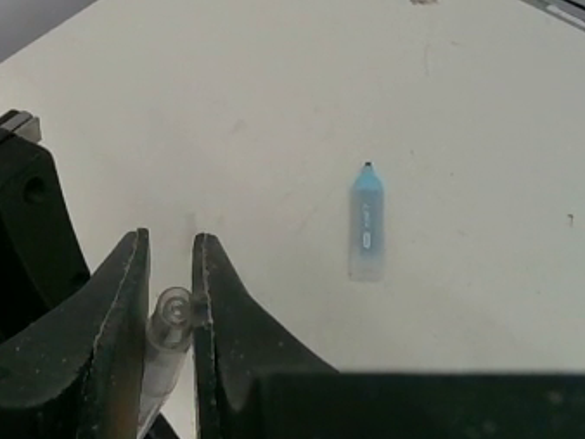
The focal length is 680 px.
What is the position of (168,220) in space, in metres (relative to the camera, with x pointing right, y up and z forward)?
(-0.102, -0.001, 0.551)

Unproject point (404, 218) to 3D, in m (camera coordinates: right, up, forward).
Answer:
(0.083, 0.001, 0.535)

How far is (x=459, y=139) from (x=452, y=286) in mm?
133

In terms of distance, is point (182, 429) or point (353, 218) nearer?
point (182, 429)

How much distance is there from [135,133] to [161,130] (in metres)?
0.024

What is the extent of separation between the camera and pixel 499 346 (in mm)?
477

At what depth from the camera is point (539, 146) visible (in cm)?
56.1

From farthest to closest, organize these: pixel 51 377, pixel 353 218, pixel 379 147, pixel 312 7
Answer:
1. pixel 312 7
2. pixel 379 147
3. pixel 353 218
4. pixel 51 377

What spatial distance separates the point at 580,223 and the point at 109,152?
1.257 feet

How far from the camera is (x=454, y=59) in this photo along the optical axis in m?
0.617

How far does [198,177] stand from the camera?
57.2 cm

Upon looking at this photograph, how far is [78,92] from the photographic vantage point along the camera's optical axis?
63.9 centimetres

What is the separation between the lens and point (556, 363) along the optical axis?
469 mm

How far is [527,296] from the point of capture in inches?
19.47

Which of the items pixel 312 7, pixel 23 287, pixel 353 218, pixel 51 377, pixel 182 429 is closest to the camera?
pixel 51 377

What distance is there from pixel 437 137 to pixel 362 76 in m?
0.092

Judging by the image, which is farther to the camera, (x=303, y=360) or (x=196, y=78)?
(x=196, y=78)

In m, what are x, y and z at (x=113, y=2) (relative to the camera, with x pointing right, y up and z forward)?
(-0.194, 0.236, 0.706)

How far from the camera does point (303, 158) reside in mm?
573

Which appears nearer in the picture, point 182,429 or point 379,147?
point 182,429

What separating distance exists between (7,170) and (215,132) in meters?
0.440

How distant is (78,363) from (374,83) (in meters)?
0.559

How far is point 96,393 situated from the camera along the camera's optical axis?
0.071 meters
